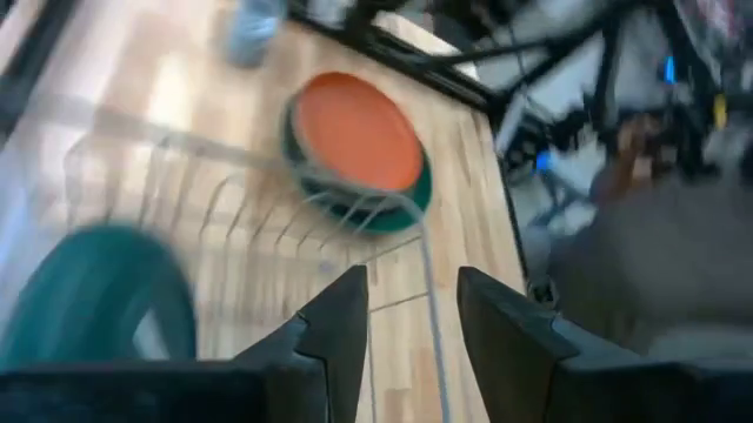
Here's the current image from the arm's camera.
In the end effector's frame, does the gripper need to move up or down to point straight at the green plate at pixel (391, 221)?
down
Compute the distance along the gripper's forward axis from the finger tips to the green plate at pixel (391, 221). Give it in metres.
0.395
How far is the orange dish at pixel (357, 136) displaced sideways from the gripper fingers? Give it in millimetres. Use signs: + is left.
43
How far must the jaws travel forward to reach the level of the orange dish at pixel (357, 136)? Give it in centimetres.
42.9
